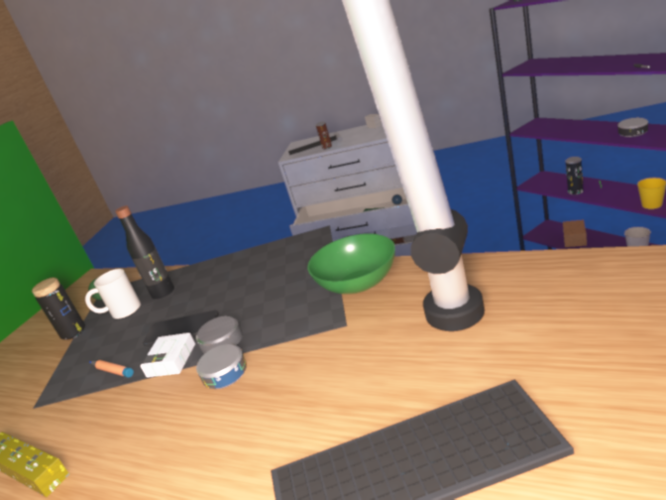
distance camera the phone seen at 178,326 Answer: 1125 millimetres
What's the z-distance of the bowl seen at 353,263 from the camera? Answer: 1152 millimetres
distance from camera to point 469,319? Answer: 885 millimetres
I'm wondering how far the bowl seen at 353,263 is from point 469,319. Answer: 330 millimetres
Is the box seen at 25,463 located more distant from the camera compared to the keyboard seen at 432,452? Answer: yes
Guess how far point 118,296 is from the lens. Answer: 1224 millimetres
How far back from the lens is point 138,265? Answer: 1237 millimetres
